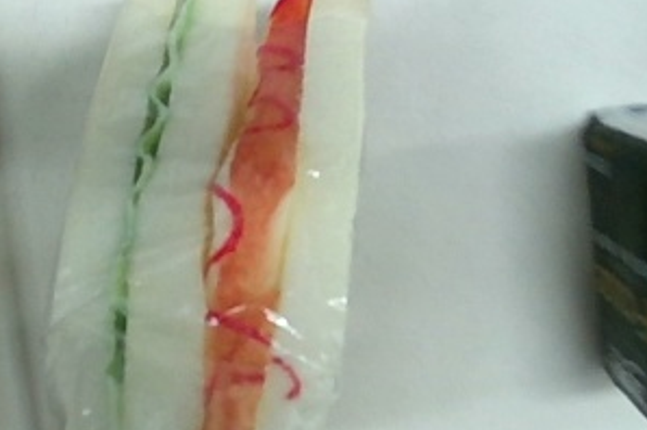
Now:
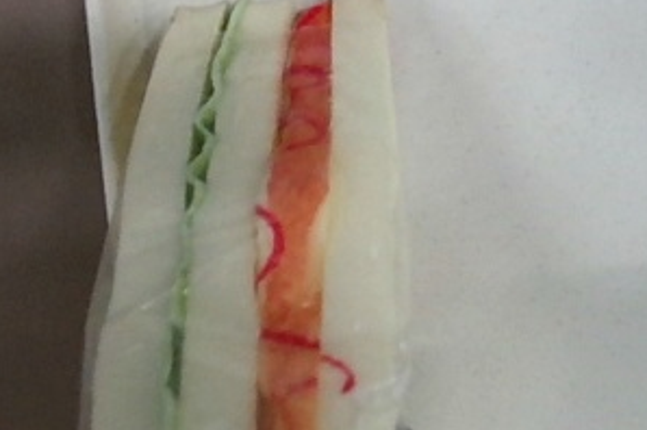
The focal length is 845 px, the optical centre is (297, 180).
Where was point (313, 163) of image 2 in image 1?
moved
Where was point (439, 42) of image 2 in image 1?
out of view
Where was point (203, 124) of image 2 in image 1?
moved
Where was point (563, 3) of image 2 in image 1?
out of view
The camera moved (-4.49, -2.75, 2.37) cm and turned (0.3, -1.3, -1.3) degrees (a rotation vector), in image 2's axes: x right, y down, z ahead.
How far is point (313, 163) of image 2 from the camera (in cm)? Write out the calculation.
Same point in image 1: it moved, so can't triangulate
Depth by eye ≈ 14.6 cm
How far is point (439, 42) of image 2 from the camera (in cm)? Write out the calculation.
Same point in image 1: out of view, so can't triangulate
Depth by eye ≈ 19.4 cm
